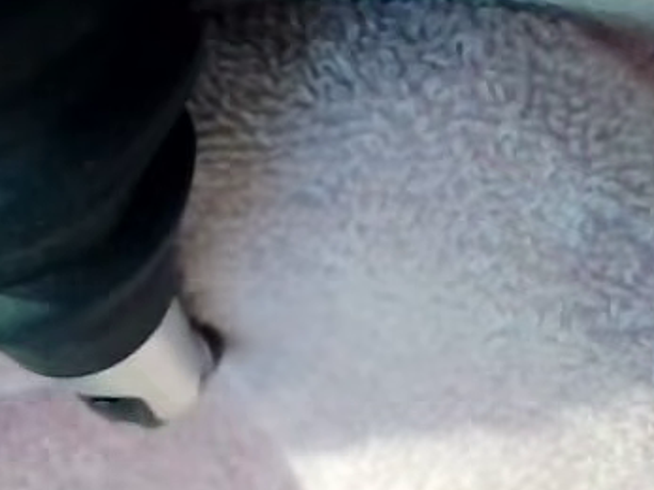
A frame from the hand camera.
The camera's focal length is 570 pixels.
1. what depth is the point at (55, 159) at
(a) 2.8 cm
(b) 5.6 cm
(b)
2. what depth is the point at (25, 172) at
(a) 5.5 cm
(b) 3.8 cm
(a)
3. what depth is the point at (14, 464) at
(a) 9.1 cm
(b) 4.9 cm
(a)
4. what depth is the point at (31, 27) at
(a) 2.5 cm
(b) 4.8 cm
(b)
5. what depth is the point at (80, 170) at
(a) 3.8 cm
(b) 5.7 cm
(b)
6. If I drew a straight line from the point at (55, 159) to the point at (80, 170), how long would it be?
0.3 cm.
